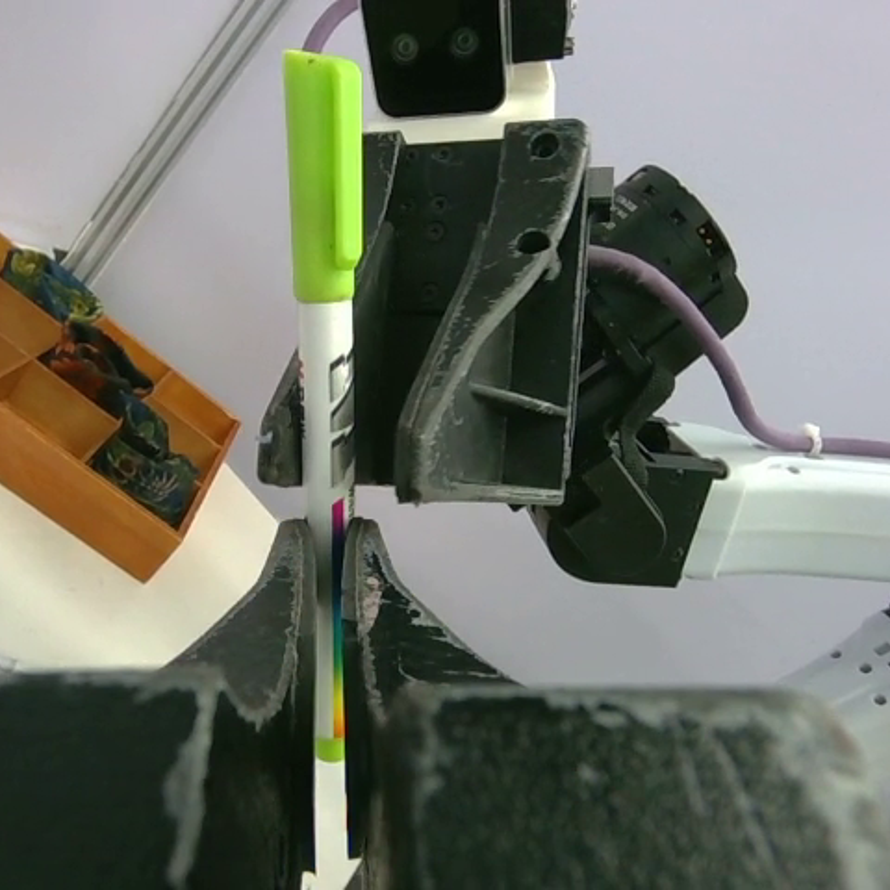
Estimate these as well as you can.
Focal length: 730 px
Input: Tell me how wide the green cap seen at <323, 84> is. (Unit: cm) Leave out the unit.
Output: 1.2
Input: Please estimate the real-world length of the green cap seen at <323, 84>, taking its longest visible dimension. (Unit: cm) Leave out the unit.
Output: 3.9
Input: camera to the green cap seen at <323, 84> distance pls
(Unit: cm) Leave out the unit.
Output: 11.5
